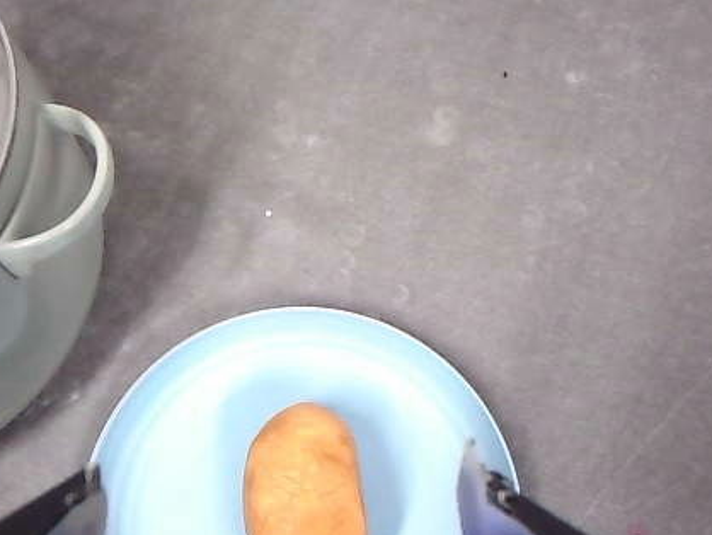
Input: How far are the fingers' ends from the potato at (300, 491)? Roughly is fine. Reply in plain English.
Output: From the end effector fingertips to the potato at (300, 491) it is 7 in.
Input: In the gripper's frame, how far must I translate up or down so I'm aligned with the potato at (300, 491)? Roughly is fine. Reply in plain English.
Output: The gripper's vertical error to the potato at (300, 491), expressed in its own frame, is 4 in down.
